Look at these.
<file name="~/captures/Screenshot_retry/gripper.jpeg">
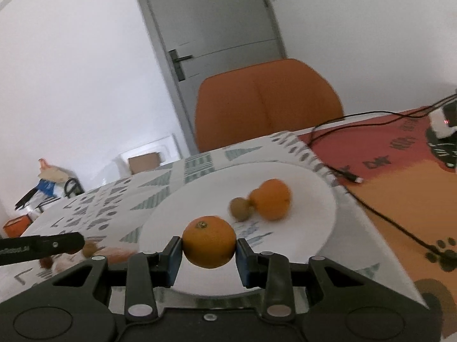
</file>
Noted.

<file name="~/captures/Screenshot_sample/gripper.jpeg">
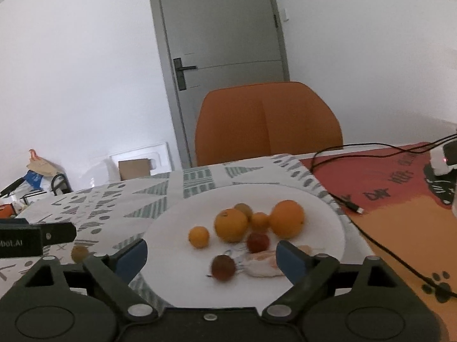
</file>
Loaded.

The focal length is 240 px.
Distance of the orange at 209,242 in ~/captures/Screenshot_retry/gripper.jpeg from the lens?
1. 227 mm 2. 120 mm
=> 2
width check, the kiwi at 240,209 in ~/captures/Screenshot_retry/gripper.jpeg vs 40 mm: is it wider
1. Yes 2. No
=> 2
